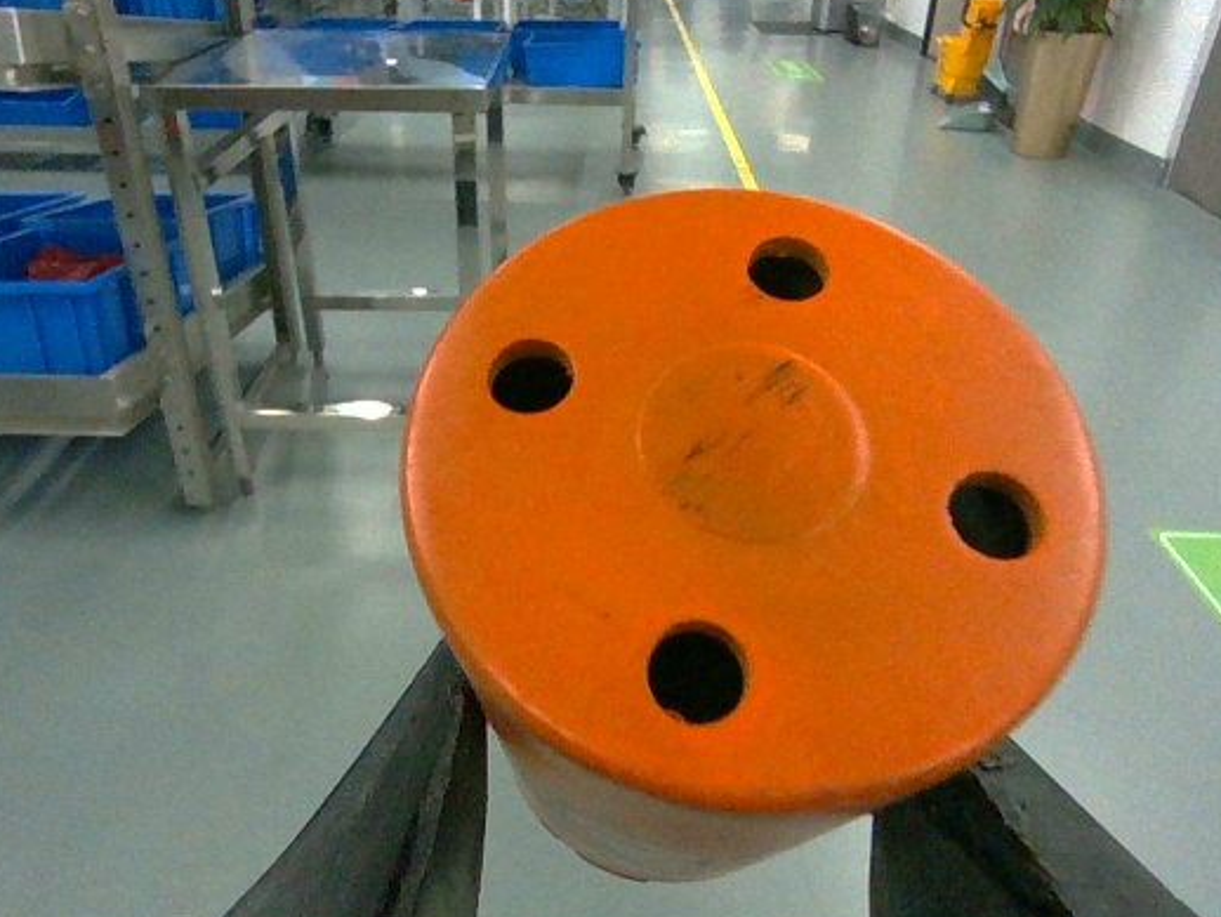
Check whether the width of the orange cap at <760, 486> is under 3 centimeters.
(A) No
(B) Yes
(A)
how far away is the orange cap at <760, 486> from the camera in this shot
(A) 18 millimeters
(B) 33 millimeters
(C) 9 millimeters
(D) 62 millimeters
(D)
